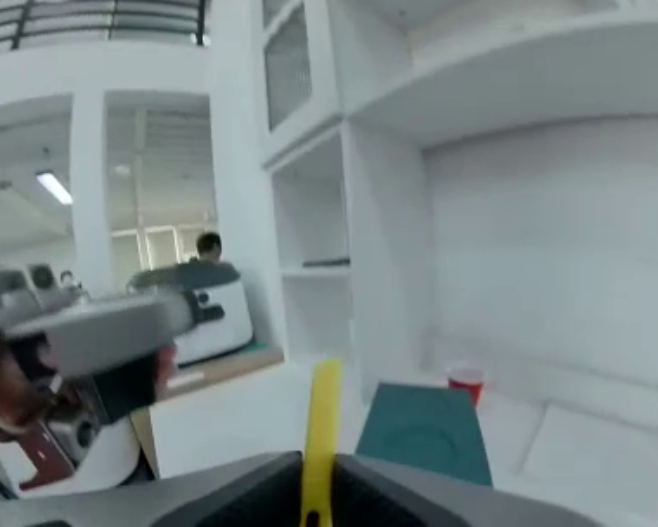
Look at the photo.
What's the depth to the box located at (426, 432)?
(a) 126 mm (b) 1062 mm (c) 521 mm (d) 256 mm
d
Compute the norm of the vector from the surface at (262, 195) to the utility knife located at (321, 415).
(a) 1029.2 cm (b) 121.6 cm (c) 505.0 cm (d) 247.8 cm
b
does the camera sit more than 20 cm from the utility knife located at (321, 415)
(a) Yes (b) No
b
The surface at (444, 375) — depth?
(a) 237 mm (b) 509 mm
b
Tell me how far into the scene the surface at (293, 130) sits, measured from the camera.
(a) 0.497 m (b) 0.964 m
a
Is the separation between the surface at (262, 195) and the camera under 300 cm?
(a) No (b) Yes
b
